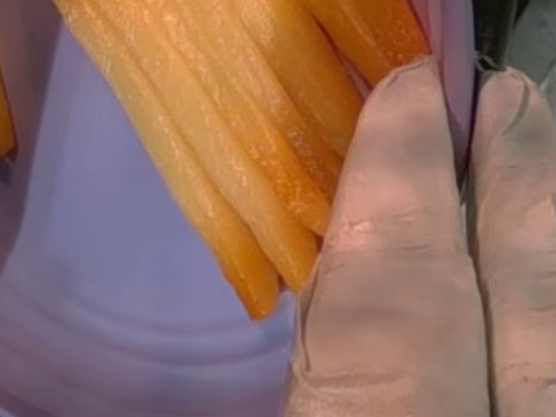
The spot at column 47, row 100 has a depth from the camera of 20.8cm.
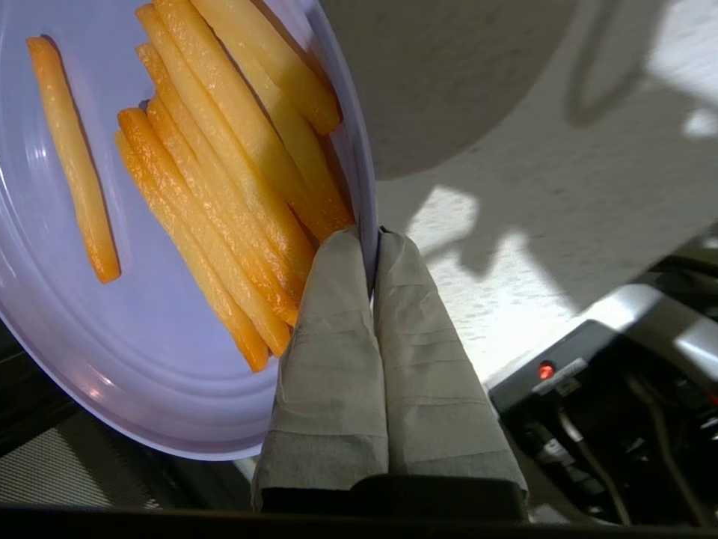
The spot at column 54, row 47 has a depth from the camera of 17.0cm.
